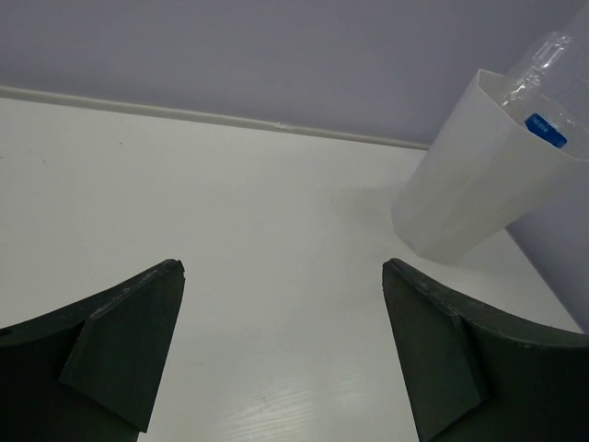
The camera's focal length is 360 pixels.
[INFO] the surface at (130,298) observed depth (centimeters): 10.3
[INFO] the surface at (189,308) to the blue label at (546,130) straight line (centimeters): 54.8
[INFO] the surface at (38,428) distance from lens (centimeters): 7.0
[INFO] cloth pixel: not in frame
